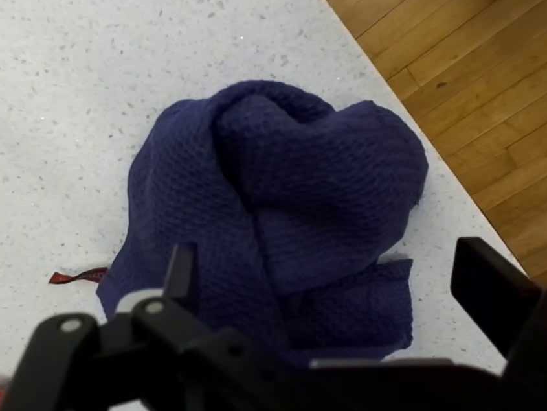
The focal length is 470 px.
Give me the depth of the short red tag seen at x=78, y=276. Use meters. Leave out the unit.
0.292
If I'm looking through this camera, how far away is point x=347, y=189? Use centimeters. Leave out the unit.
20.4
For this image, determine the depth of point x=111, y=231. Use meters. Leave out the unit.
0.279
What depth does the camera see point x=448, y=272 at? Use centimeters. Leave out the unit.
27.9
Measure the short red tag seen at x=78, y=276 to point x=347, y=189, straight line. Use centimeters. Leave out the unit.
18.5
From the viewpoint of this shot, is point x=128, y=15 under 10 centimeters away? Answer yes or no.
No.
